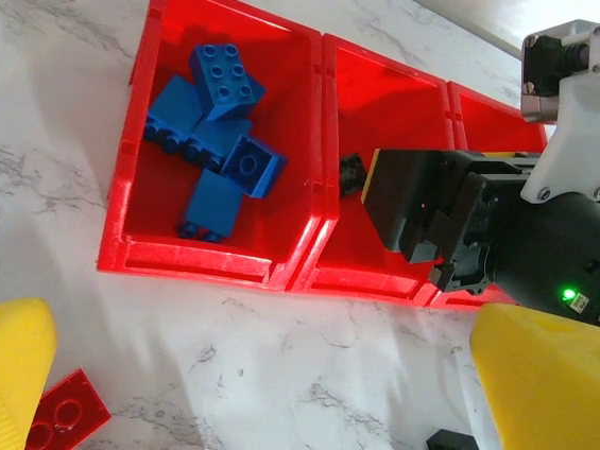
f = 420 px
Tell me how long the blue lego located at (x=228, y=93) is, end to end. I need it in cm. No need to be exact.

I'd guess 5 centimetres.

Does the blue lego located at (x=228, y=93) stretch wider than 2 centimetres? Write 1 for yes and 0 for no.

1

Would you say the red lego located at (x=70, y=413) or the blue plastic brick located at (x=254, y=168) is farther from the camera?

Probably the blue plastic brick.

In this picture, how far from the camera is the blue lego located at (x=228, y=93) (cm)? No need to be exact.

Approximately 27 centimetres.

